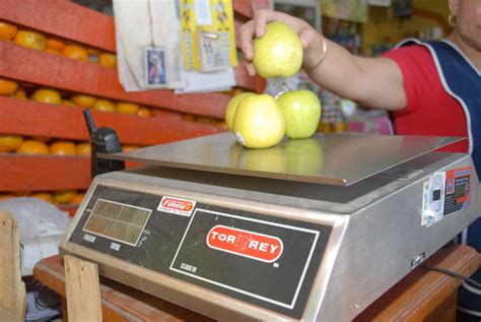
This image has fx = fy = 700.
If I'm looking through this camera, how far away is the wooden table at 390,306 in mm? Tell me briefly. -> About 823 mm.
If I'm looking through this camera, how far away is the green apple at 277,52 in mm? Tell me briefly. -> About 1016 mm.
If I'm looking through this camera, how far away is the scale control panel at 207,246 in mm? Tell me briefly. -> About 786 mm.
